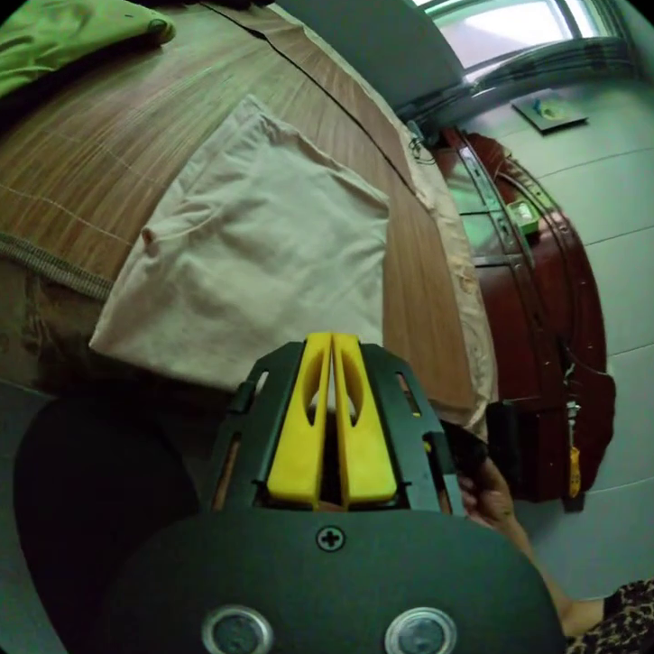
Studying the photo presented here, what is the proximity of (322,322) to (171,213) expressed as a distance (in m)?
0.221

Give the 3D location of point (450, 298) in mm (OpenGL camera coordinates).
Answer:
(519, 127, -1000)

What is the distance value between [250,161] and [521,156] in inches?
103.22

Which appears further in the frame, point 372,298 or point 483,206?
point 483,206

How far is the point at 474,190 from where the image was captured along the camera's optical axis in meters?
1.553

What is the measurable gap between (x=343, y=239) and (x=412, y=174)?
46.14 inches

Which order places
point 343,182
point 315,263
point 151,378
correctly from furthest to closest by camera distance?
point 343,182 → point 315,263 → point 151,378

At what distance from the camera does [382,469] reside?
6.5cm

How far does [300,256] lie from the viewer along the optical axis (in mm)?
345

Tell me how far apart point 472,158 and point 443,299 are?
1757 millimetres

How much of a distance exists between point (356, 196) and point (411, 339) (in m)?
0.356

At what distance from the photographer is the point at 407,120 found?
2.163 meters

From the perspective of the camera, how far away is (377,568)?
3.7 cm

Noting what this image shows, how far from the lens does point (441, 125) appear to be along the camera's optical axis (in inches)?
84.89

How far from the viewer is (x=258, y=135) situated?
1.146 ft

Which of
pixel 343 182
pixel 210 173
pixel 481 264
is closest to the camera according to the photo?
pixel 210 173

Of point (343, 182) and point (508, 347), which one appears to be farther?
point (508, 347)

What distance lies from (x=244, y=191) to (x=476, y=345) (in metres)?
1.123

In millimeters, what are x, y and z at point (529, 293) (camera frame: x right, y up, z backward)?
(1087, 196, -1109)

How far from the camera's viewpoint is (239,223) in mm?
281

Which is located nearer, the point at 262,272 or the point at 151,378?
the point at 151,378

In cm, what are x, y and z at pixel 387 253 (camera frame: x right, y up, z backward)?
(14.6, 17.9, -60.0)

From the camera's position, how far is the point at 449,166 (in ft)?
5.825
